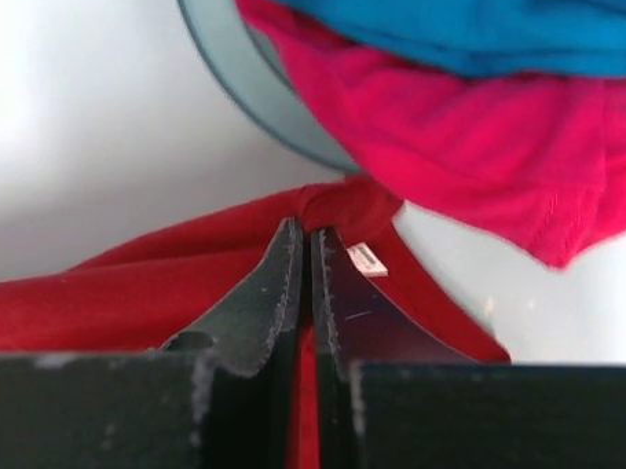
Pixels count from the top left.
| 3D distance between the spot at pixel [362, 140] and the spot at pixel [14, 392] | 4.5 in |
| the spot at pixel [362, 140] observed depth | 5.5 in |
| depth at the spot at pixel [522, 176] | 5.2 in |
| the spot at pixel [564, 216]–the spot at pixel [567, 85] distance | 1.4 in |
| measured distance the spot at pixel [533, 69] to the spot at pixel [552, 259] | 2.0 in |
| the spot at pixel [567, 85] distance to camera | 5.5 in |
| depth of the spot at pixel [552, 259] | 5.4 in |
